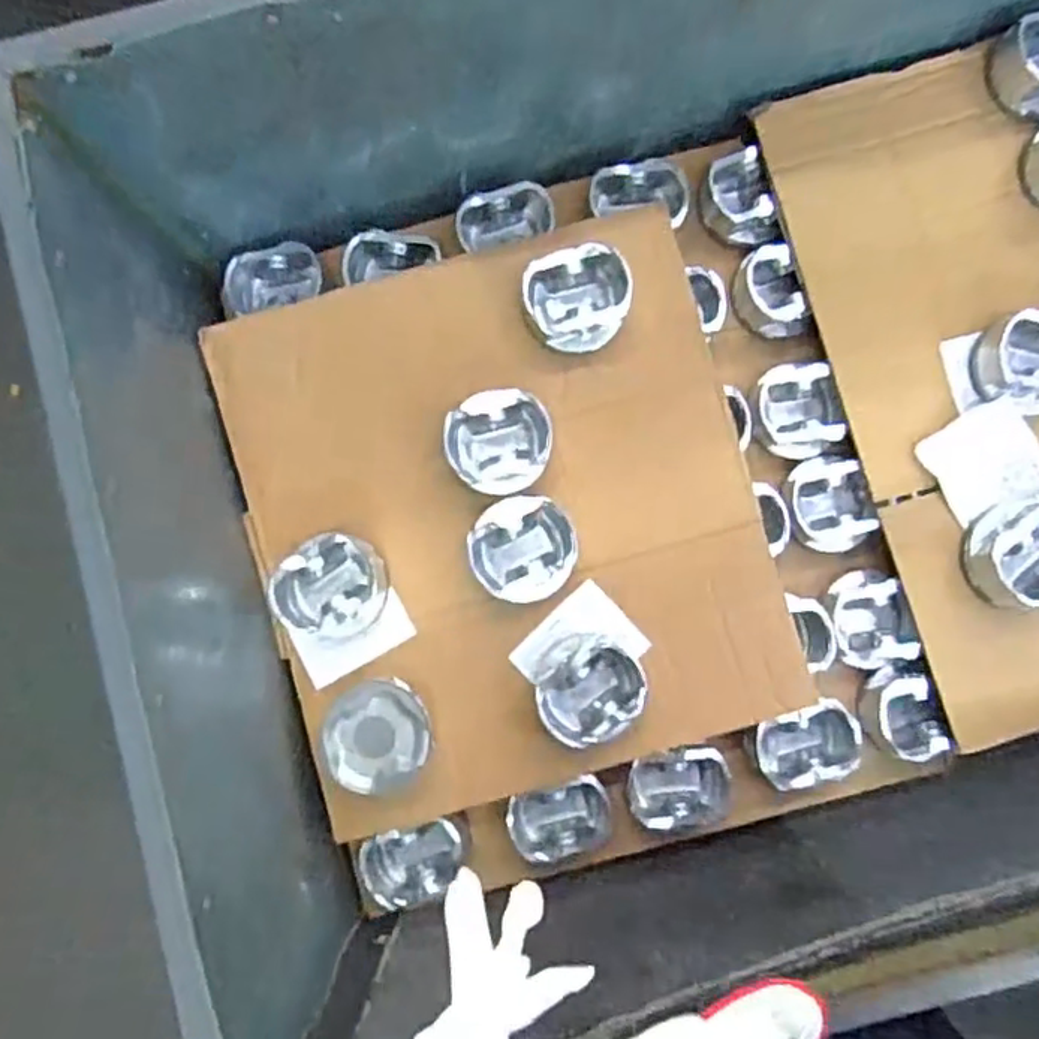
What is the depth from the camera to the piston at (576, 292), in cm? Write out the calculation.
Opposite edges: (582, 243), (582, 355)
Physical span across the view ≈ 10.2 cm
Apparent span = 355 − 243 = 112 px
Focal length ≈ 850 px
Depth = focal length × physical span ÷ apparent span = 850 × 10.2 ÷ 112 = 77.4 cm
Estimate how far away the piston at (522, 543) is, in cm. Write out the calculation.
Opposite edges: (466, 549), (578, 549)
Physical span across the view ≈ 10.2 cm
Apparent span = 578 − 466 = 112 px
Depth = focal length × physical span ÷ apparent span = 850 × 10.2 ÷ 112 = 77.4 cm
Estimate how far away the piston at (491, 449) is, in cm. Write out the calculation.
Opposite edges: (442, 440), (553, 440)
Physical span across the view ≈ 10.3 cm
Apparent span = 553 − 442 = 111 px
Depth = focal length × physical span ÷ apparent span = 850 × 10.3 ÷ 111 = 78.9 cm
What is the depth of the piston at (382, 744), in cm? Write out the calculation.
Opposite edges: (375, 679), (375, 796)
Physical span across the view ≈ 10.4 cm
Apparent span = 796 − 679 = 117 px
Depth = focal length × physical span ÷ apparent span = 850 × 10.4 ÷ 117 = 75.6 cm
